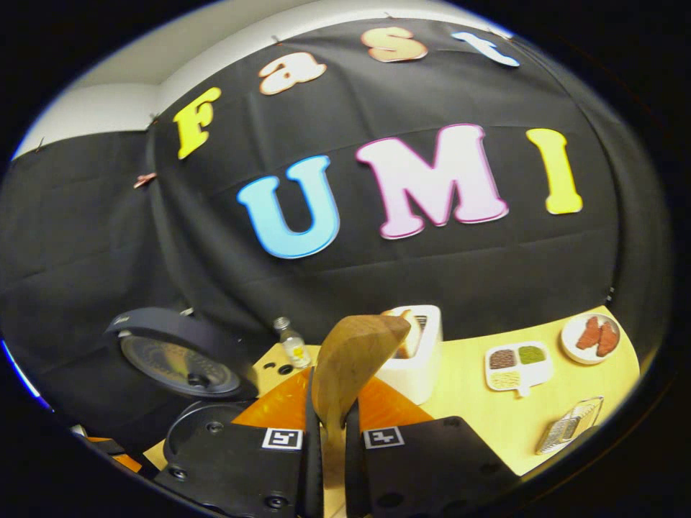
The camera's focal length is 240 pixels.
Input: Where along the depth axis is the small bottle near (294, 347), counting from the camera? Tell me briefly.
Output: I'd say 55.6 centimeters.
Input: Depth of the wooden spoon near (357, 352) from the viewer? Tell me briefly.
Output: Around 7.4 centimeters.
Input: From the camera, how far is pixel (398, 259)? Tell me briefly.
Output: I'd say 61.4 centimeters.
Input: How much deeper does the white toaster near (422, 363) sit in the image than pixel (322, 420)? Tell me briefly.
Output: Around 25.2 centimeters, I think.
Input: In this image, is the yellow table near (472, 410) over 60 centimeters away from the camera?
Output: No.
